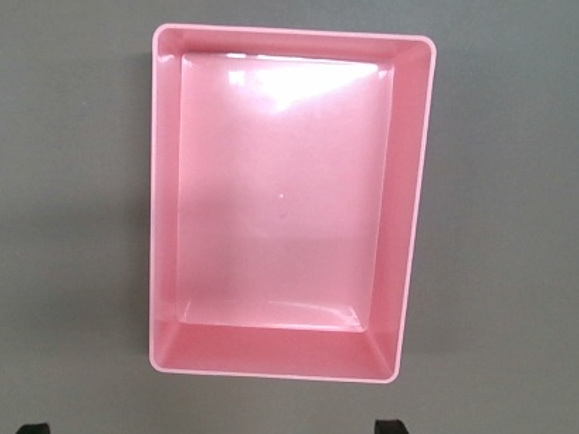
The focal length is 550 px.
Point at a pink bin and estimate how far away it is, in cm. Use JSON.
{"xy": [414, 202], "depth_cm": 49.5}
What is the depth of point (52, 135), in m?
0.579
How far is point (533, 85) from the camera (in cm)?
55.5
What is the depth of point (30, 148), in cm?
58.2
